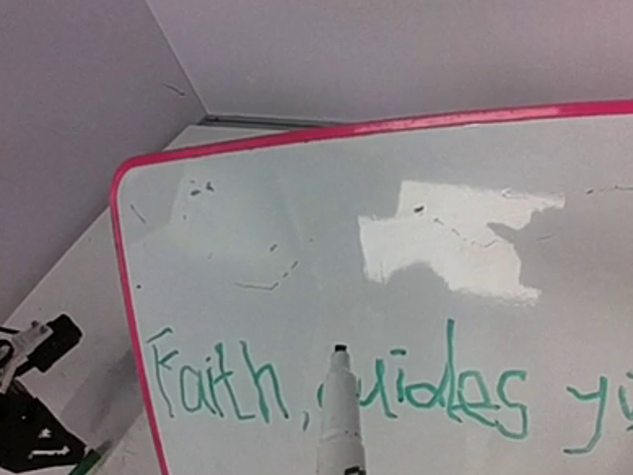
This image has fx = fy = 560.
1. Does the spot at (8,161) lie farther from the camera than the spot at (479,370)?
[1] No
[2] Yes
2
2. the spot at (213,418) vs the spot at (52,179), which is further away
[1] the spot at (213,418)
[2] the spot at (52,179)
2
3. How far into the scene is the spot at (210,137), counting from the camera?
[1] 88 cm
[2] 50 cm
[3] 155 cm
1
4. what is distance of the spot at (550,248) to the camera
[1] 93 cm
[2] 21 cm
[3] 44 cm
2
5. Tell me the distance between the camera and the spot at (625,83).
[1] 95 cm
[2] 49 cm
2
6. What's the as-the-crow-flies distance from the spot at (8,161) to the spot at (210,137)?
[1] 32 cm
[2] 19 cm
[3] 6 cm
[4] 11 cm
1
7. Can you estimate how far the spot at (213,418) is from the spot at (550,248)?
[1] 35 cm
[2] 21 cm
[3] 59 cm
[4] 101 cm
2
